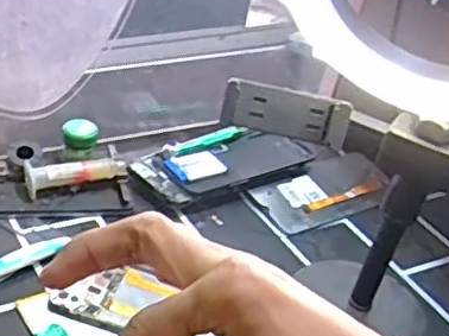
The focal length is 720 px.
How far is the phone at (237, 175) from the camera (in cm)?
66.8
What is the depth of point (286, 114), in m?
0.439
